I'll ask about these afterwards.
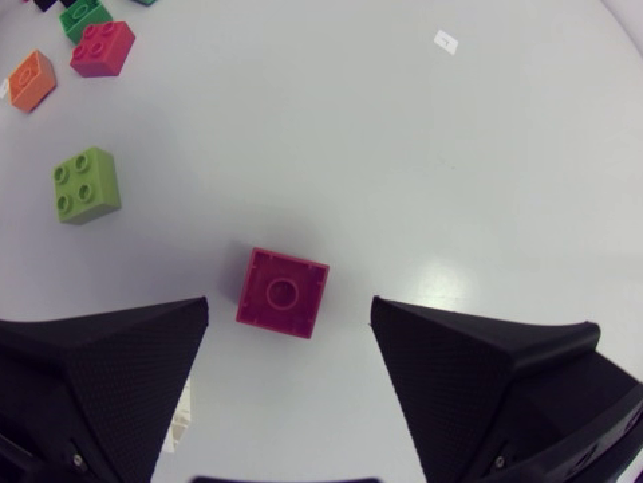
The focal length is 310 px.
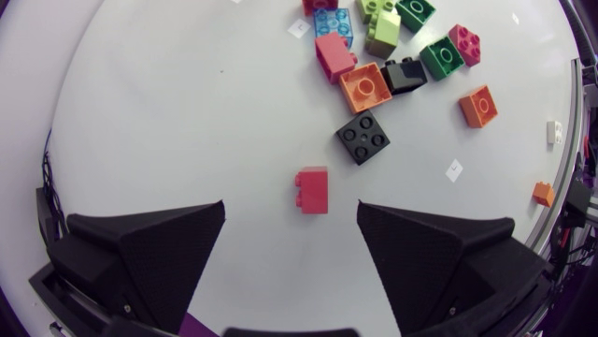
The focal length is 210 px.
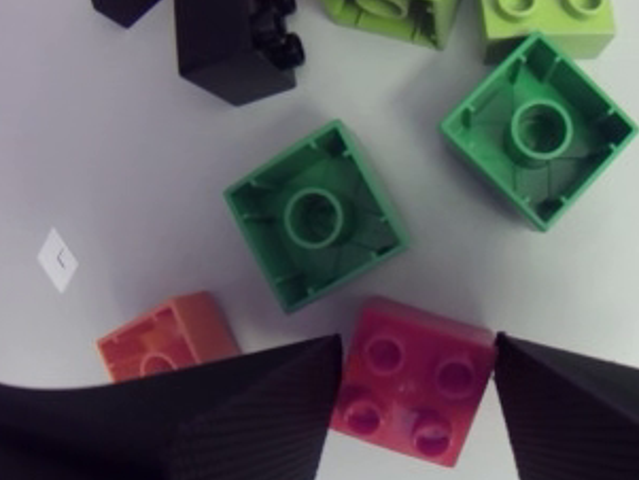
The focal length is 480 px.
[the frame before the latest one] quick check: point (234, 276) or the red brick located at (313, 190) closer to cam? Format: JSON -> {"answer": "red brick located at (313, 190)"}
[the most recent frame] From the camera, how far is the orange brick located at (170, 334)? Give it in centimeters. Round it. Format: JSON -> {"answer_cm": 12}
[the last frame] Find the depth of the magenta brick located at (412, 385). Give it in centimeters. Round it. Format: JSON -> {"answer_cm": 10}
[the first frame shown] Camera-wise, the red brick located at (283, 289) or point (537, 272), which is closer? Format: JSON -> {"answer": "red brick located at (283, 289)"}
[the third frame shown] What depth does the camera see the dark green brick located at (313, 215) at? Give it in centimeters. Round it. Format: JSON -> {"answer_cm": 11}
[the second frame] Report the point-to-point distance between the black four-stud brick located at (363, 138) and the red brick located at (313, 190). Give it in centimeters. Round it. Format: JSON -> {"answer_cm": 5}
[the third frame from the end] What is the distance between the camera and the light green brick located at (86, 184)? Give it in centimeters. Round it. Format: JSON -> {"answer_cm": 11}
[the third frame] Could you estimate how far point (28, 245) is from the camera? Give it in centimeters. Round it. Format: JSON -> {"answer_cm": 16}
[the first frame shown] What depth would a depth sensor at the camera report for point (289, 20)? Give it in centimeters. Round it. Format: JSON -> {"answer_cm": 15}
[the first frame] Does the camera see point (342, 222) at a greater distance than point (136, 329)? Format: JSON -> {"answer": true}
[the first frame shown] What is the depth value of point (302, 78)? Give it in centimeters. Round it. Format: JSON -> {"answer_cm": 15}
